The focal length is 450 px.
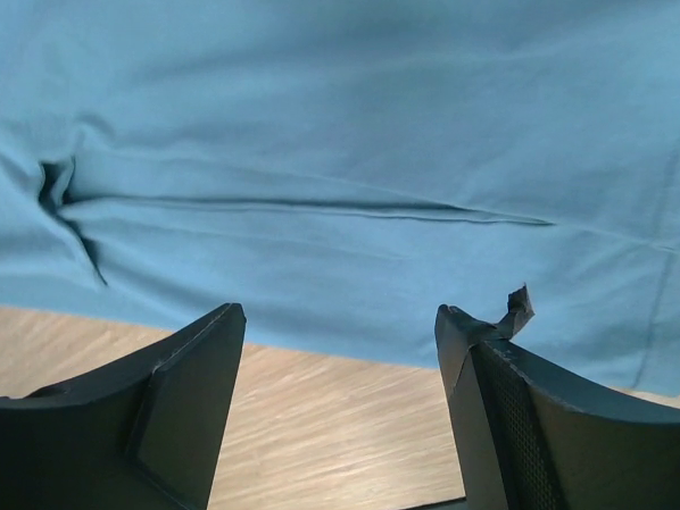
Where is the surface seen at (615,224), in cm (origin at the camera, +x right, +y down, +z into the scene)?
(14.4, -1.6, 22.9)

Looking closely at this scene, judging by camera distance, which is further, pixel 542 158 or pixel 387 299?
pixel 387 299

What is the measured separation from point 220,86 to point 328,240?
0.354ft

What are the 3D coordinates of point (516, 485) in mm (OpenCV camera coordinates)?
(33, 43, 82)

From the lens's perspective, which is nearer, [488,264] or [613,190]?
[613,190]

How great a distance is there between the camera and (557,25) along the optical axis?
197mm

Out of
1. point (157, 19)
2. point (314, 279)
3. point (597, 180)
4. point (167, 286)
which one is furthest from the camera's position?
point (167, 286)

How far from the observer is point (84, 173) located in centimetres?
30.6

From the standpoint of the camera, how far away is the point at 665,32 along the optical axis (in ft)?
0.614

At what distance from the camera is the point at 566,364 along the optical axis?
0.910ft

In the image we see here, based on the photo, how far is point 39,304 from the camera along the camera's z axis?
378 mm

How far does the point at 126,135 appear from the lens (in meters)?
0.282

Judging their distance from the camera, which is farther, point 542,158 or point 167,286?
point 167,286

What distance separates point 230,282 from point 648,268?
257 mm

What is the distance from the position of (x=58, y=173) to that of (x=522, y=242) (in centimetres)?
30.7

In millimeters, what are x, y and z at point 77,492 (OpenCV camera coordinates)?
(-38, 34, 63)

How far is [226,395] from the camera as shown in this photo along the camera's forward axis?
13.0cm

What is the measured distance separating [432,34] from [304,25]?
0.065 metres

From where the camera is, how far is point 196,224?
29.9 cm

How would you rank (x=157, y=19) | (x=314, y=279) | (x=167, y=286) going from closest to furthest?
(x=157, y=19), (x=314, y=279), (x=167, y=286)

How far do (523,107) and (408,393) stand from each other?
0.209m

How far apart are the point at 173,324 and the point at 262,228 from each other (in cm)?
12.3

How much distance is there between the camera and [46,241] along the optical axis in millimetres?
337
